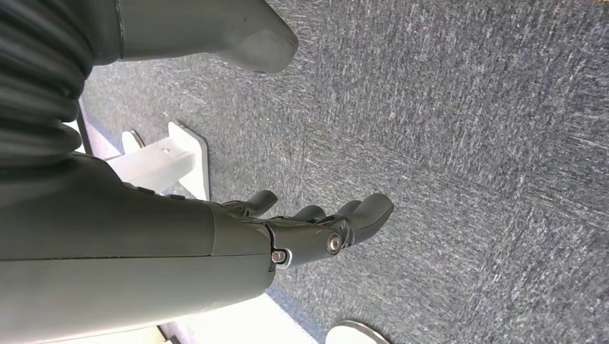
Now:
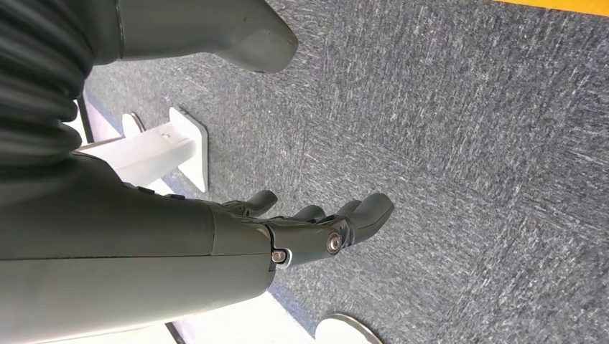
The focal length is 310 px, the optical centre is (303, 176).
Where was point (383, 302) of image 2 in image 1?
[393, 305]
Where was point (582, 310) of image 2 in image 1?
[598, 300]
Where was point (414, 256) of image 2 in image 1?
[422, 256]
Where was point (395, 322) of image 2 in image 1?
[406, 326]
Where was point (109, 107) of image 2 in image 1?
[109, 126]
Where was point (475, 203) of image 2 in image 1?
[479, 197]
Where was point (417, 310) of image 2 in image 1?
[428, 312]
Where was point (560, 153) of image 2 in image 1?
[562, 140]
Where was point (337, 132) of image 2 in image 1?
[336, 135]
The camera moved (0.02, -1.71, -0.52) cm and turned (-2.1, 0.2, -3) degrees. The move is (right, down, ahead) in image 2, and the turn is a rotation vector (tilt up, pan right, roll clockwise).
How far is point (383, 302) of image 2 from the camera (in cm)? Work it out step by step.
In image 1: (393, 305)
Lens distortion: small
Without the rotation = (393, 305) rotated by (2.1, -0.2, 3) degrees = (384, 296)
Shift in y = 296 - 302 = -6 px, too small to triangulate
Depth by eye ≈ 87.3 cm
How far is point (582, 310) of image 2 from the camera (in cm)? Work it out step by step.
In image 1: (598, 300)
Lens distortion: small
Without the rotation = (598, 300) rotated by (2.1, -0.2, 3) degrees = (585, 302)
Shift in y = 302 - 310 = -8 px, too small to triangulate
Depth by eye ≈ 54.2 cm
